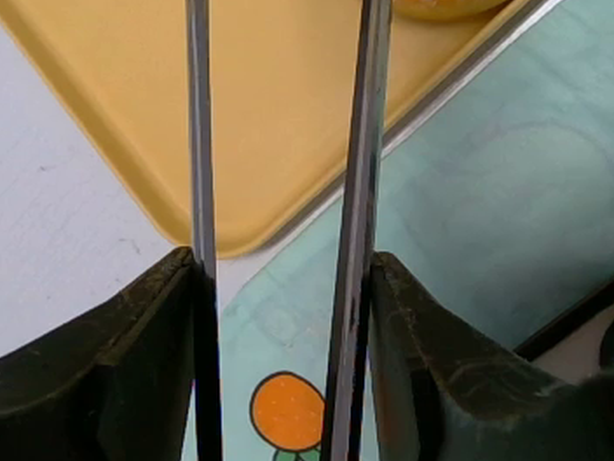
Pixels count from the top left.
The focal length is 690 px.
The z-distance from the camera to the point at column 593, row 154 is 22.5 centimeters.
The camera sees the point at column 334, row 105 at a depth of 25.4 centimeters.
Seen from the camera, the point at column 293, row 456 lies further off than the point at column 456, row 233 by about 3.8 centimeters.
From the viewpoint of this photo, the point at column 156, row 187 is 28.5 centimeters away.
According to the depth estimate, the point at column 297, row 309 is 27.2 centimeters from the camera.
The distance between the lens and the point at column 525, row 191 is 23.4 centimeters.
